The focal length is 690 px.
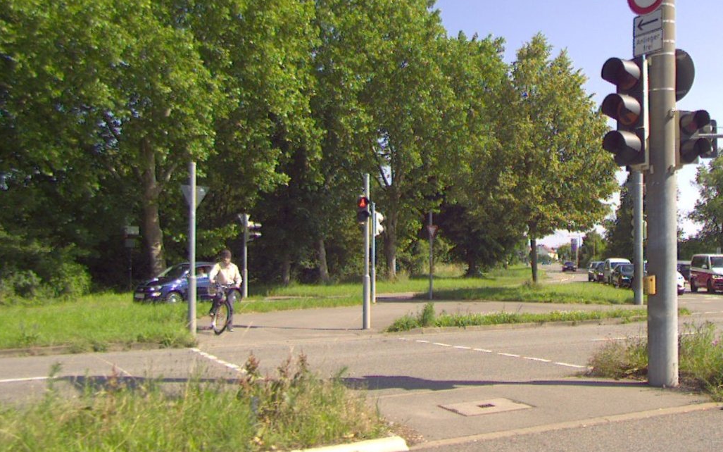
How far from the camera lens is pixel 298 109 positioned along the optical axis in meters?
29.8

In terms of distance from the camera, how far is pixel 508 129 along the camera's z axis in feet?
85.8

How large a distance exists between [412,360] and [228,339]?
17.0 ft

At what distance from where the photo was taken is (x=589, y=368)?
825 cm

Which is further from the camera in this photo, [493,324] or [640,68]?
[493,324]

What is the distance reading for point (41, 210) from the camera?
2716 cm

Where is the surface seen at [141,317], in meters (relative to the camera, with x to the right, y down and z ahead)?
(-4.28, 1.75, 14.13)

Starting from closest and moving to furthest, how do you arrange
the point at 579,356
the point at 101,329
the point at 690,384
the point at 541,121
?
the point at 690,384
the point at 579,356
the point at 101,329
the point at 541,121

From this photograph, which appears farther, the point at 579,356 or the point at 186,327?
the point at 186,327

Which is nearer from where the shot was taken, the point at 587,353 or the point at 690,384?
the point at 690,384

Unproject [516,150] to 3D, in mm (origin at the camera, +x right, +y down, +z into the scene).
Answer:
(5805, -2704, 25376)

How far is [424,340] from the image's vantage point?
40.9ft

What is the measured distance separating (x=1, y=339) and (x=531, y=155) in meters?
20.2

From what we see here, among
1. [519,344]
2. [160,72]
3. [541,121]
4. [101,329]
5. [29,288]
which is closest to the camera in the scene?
[519,344]

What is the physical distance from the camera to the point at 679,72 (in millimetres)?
7491

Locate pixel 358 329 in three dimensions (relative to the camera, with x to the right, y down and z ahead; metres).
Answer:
(-0.03, 2.17, 15.05)

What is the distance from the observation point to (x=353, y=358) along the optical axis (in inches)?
387

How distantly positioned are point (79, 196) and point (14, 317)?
44.1 ft

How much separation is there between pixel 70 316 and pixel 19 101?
414 inches

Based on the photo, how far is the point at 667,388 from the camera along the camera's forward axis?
696cm

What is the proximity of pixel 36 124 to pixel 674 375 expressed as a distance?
20.8 meters

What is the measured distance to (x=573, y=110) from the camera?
2552 cm

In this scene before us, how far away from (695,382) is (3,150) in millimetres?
23224
